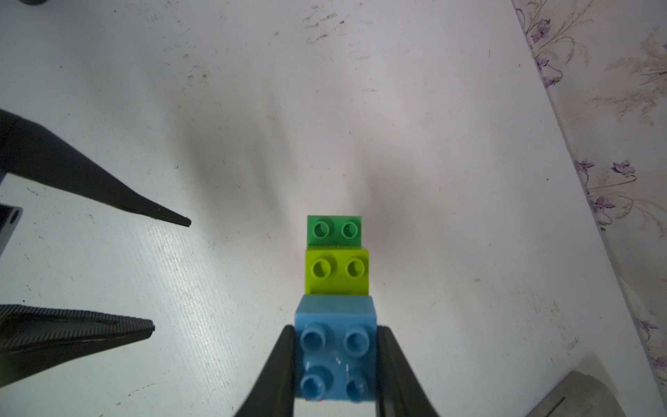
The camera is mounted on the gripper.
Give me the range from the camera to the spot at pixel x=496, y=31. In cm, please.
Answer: Roughly 30.5cm.
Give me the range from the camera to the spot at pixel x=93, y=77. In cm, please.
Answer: Roughly 24.5cm.
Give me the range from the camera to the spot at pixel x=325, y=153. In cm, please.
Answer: Roughly 27.2cm.
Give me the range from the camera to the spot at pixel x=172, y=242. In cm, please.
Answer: Roughly 24.9cm.
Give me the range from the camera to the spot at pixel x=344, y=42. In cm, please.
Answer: Roughly 28.0cm.
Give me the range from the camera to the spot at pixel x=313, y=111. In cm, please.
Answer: Roughly 27.2cm.
